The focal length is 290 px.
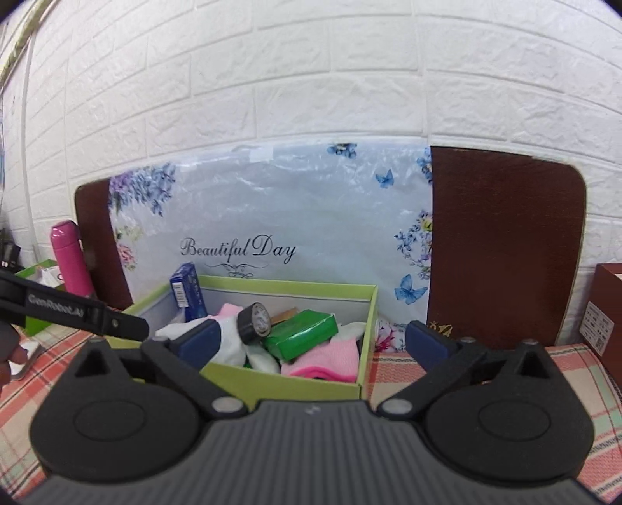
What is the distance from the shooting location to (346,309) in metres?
0.34

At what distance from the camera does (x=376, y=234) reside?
31.0cm

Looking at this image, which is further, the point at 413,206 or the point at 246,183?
the point at 246,183

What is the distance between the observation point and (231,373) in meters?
0.21

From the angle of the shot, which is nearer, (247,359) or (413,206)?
(247,359)

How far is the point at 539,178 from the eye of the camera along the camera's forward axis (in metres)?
0.24

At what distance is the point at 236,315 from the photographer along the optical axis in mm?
286

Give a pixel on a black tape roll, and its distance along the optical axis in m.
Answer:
(255, 323), 0.265 m

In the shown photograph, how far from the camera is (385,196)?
0.30 meters

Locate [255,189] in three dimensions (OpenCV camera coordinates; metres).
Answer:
(-0.066, -0.075, 0.330)

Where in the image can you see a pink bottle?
(74,260)

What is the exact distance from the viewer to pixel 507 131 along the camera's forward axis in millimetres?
255

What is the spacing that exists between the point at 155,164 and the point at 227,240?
0.17m

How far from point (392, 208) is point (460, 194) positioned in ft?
0.25

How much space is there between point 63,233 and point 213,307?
13.89 inches

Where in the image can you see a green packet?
[302,338]

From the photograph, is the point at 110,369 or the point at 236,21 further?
the point at 236,21

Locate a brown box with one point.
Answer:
(607, 310)

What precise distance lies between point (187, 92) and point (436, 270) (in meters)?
0.40

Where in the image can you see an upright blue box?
(189, 290)

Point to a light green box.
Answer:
[272, 378]

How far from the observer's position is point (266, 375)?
196 millimetres

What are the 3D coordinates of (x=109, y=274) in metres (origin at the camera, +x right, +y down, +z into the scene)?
(-0.394, 0.041, 0.462)
